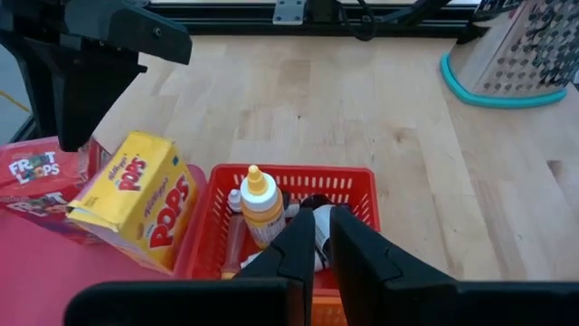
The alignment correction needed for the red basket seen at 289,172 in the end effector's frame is 1.3 centimetres to the left and 4.6 centimetres down.
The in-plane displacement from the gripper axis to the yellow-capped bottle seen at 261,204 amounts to 3.4 centimetres to the left and 4.6 centimetres down.
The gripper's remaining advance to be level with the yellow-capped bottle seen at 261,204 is 9.9 centimetres.
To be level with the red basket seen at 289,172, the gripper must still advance 16.6 centimetres.
